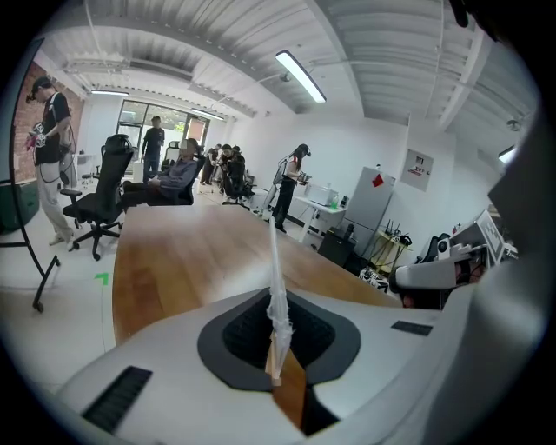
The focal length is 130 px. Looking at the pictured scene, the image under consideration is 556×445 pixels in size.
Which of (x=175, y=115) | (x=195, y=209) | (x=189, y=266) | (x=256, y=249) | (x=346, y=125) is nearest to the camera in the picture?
(x=189, y=266)

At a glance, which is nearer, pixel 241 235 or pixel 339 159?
pixel 241 235

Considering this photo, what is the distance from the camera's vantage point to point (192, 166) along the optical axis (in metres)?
1.313

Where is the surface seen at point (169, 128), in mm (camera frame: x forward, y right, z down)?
(3292, -3736, -3214)

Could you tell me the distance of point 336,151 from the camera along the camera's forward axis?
104.79 inches

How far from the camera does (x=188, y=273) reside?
0.256m

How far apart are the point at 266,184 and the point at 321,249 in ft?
9.040

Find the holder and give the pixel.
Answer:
(275, 262)

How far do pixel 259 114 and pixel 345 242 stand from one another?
493.7 cm

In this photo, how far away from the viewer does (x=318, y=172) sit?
2.966 m

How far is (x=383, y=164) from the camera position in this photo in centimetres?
210.6

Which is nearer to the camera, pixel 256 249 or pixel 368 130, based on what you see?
pixel 256 249

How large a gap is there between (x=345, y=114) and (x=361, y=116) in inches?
16.07

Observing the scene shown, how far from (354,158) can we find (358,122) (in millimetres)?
890

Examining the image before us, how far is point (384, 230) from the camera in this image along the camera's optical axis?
6.482ft

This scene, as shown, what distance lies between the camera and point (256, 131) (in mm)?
4064

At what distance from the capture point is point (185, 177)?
127.8 cm

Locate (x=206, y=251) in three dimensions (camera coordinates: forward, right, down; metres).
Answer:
(0.345, -0.200, 0.092)
